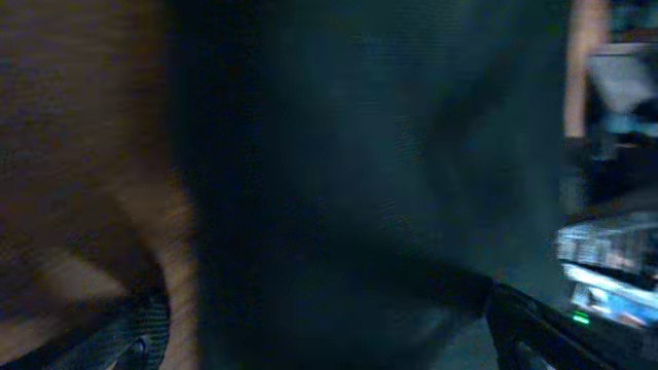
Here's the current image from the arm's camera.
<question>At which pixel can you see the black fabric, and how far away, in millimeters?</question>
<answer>(359, 176), 121mm</answer>
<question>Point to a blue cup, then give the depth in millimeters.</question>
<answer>Not in this picture</answer>
